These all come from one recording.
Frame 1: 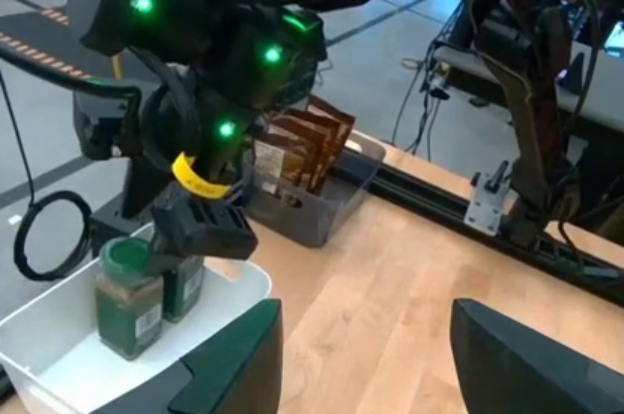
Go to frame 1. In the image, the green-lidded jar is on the left.
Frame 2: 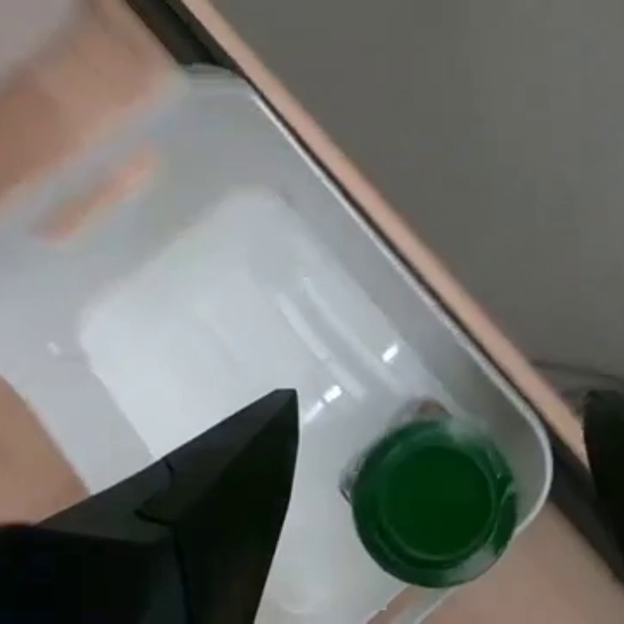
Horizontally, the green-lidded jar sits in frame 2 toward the right.
